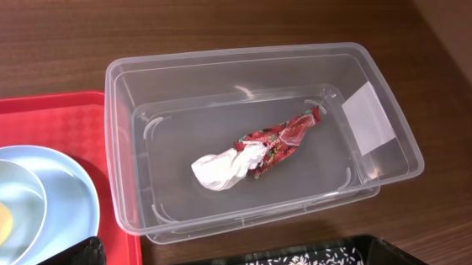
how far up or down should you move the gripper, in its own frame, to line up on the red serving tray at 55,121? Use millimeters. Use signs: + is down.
40

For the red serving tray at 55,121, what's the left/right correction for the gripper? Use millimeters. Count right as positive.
-234

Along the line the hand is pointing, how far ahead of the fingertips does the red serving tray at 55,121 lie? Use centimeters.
26.1

